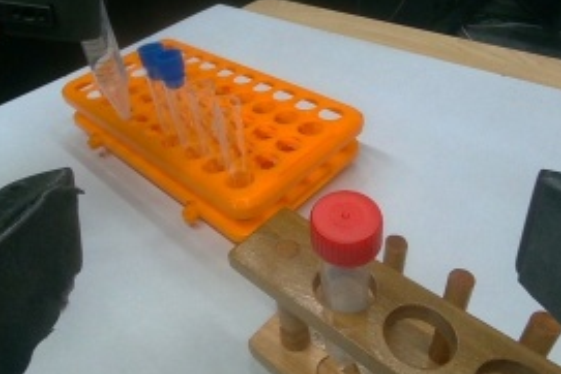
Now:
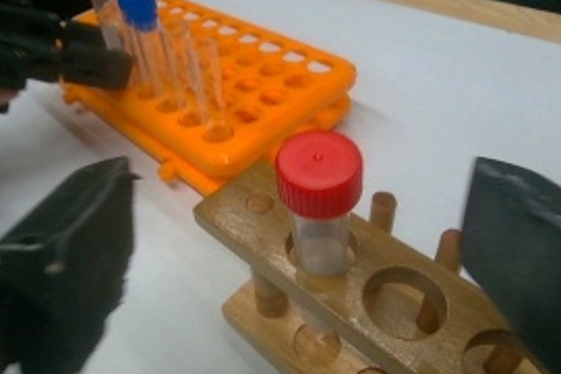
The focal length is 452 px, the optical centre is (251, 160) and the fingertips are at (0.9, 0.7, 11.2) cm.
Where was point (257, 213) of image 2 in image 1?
[286, 257]
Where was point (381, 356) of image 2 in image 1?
out of view
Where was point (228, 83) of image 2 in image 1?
[247, 131]
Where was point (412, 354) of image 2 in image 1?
out of view
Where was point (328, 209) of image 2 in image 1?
[355, 259]
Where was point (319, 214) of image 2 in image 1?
[347, 263]
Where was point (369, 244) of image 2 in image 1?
[386, 285]
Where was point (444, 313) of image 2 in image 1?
[454, 345]
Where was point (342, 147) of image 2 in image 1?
[366, 206]
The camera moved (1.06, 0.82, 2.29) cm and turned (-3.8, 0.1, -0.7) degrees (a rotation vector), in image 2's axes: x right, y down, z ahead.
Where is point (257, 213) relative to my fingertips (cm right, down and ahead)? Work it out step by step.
Match in image 1: (286, 257)
Lens distortion: small
Without the rotation = (286, 257) rotated by (3.8, -0.1, 0.7) degrees = (284, 226)
Disparity in x = 284 - 257 = 27 px
Pixels from centre = 284 - 251 = 33 px
Depth = (focal length * move right - pixels from centre * move ahead) / disparity = (452 * 1.06 - 33 * 2.29) / 27 = (479.12 - 75.57) / 27 = 403.55 / 27 = 14.9 cm
Right of the camera = (x - centre x) * depth / focal length = (257 - 251) * 14.9 / 452 = 0.2 cm
Down from the camera = (y - centre y) * depth / focal length = (213 - 160) * 14.9 / 452 = 1.7 cm
From the fingertips = (right, down, depth) - fingertips = (0.2, 1.7, 14.9) - (0.9, 0.7, 11.2) = (-0.7, 1.0, 3.7) cm
If I closed now, would that point be between the fingertips? no
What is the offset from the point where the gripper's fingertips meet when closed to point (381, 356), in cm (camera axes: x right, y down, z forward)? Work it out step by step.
Match in image 1: out of view, so can't triangulate
Estimated depth: about 12.0 cm
Right of the camera = (x - centre x) * depth / focal length = (381 - 251) * 12.0 / 452 = 3.5 cm
Down from the camera = (y - centre y) * depth / focal length = (356 - 160) * 12.0 / 452 = 5.2 cm
From the fingertips = (right, down, depth) - fingertips = (3.5, 5.2, 12.0) - (0.9, 0.7, 11.2) = (2.6, 4.5, 0.8) cm
If I closed now, would that point be between the fingertips? no
